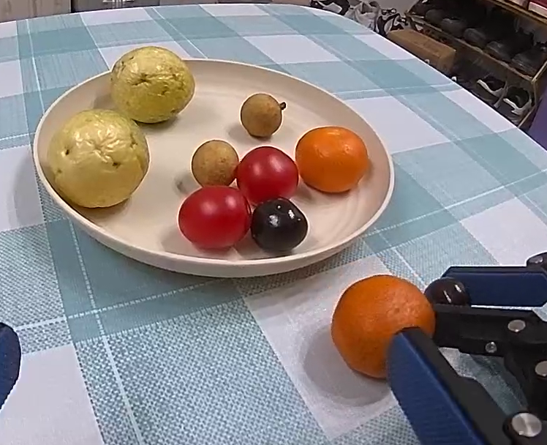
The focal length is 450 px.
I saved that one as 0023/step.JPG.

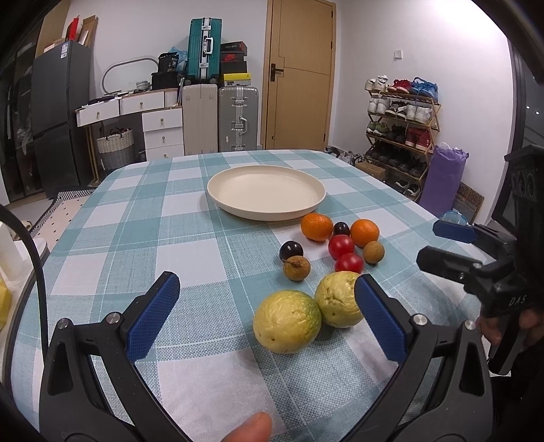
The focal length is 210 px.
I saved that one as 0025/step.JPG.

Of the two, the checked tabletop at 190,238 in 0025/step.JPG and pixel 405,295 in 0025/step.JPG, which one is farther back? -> the checked tabletop at 190,238 in 0025/step.JPG
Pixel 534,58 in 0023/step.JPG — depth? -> 163.3 cm
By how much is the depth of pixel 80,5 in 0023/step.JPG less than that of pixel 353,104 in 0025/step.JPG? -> 111.1 cm
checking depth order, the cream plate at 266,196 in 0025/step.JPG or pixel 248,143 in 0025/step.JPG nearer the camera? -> the cream plate at 266,196 in 0025/step.JPG
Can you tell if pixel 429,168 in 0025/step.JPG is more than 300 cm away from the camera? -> no
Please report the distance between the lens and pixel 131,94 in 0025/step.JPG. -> 132.8 cm
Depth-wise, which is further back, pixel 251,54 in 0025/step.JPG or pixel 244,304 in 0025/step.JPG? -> pixel 251,54 in 0025/step.JPG
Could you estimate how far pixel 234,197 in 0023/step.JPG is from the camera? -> 22.6 cm
